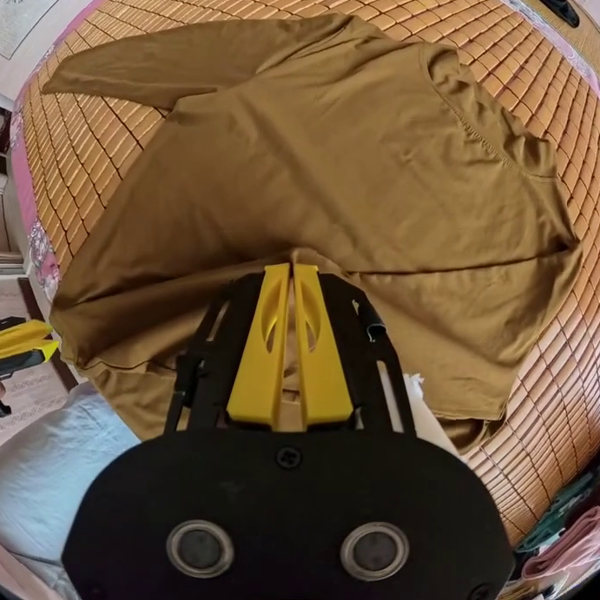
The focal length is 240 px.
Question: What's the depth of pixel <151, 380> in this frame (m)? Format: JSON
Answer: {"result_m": 0.198}

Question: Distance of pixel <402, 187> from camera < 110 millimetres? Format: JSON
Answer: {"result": false}

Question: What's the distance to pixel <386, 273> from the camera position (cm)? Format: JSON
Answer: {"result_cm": 16.4}

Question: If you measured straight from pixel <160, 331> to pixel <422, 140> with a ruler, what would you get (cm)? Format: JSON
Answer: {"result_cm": 25.8}

